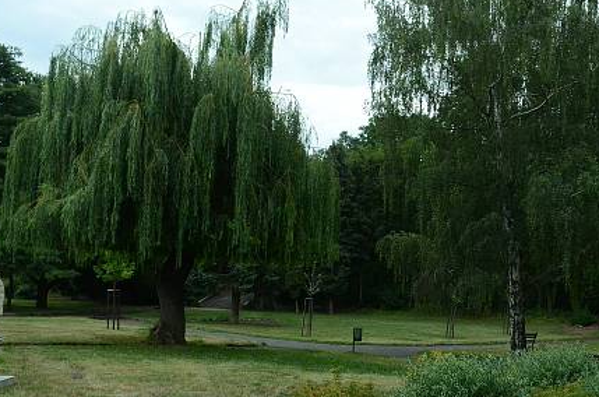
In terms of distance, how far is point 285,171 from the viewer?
65.2ft

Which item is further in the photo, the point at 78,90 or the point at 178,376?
the point at 78,90

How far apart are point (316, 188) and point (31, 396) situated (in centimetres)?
986

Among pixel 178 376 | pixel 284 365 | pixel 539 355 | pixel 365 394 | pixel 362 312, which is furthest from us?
pixel 362 312

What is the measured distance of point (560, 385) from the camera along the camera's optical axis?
32.8ft

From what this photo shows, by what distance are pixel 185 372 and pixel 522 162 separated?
910 centimetres

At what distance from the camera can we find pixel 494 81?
19.6m

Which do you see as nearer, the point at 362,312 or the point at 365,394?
the point at 365,394

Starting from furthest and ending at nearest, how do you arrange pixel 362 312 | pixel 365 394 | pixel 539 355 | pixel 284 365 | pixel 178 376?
pixel 362 312 > pixel 284 365 > pixel 178 376 > pixel 539 355 > pixel 365 394

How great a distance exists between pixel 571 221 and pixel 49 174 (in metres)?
11.7

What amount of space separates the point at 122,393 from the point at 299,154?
362 inches

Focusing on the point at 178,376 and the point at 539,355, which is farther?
the point at 178,376

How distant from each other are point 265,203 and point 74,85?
5.20 m

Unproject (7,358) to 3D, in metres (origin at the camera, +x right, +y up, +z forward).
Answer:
(-5.23, -2.89, 16.00)

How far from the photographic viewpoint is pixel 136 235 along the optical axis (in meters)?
19.5

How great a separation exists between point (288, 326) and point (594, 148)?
23.5m

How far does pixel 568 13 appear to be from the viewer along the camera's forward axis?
64.1 feet

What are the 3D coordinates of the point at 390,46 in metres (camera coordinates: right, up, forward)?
(2.15, 3.57, 20.20)

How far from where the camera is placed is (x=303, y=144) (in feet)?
66.7

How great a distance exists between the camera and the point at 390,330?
39.7 meters

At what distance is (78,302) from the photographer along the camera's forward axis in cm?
5334

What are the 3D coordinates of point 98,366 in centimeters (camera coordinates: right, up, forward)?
(-349, -294, 1534)

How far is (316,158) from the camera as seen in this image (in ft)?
67.3
